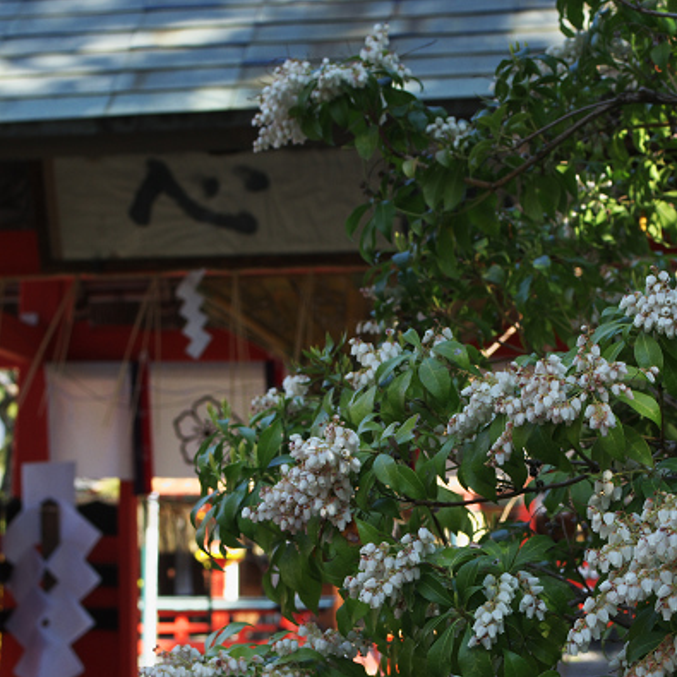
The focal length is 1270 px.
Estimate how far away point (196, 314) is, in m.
5.453
